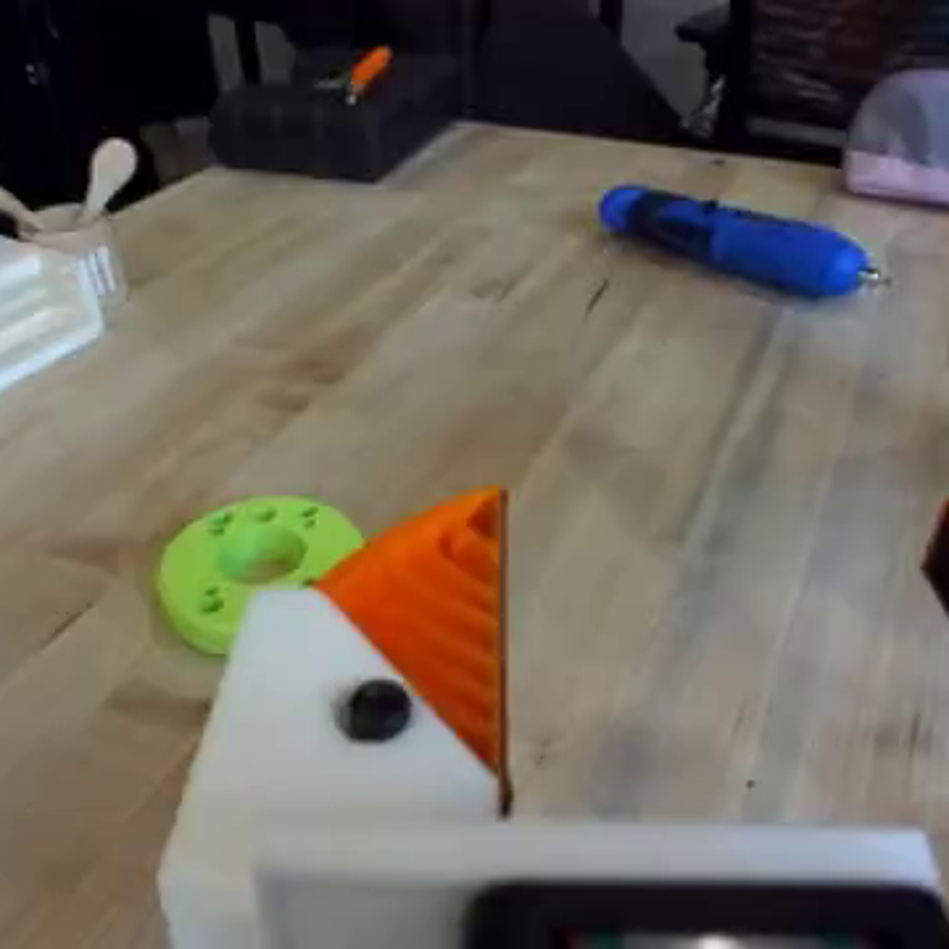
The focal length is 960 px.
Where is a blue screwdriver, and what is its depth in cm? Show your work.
Position in the image: (736, 238)
Edges: (596, 209), (880, 280)
Size in pixels = √((880 − 596)² + (280 − 209)²) = 293 px
Physical size ≈ 21.3 cm
Depth = focal length × physical size ÷ size in pixels = 960 × 21.3 ÷ 293 = 69.8 cm
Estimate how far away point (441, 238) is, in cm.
74.5
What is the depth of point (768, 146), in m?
1.770
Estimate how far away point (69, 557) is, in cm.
44.3
